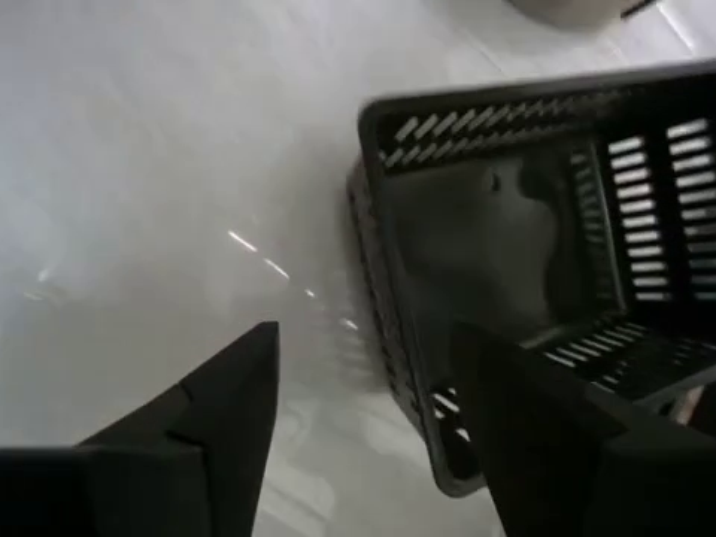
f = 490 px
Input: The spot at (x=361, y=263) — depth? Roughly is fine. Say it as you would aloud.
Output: nineteen centimetres
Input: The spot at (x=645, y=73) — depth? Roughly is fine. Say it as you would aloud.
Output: seventeen centimetres
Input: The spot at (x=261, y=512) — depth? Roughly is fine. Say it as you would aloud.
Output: seventeen centimetres
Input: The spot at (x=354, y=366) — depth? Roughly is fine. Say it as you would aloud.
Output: nineteen centimetres
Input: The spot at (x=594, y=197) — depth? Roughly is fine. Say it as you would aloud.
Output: twenty-three centimetres
